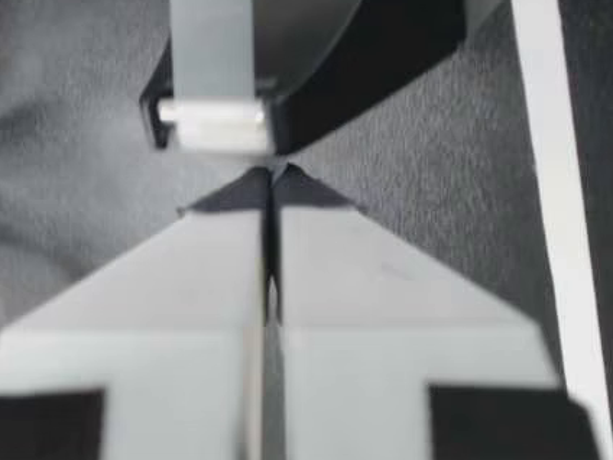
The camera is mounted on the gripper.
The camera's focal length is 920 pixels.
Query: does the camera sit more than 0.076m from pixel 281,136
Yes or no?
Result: Yes.
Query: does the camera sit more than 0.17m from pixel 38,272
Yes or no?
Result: Yes.
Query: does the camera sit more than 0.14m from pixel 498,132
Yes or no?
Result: Yes.
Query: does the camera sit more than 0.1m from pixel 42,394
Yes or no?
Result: No.
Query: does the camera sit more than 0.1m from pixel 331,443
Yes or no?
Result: No.
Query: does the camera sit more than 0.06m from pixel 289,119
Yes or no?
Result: Yes.
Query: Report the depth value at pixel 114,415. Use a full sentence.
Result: From where the picture was taken, pixel 114,415 is about 0.061m away.
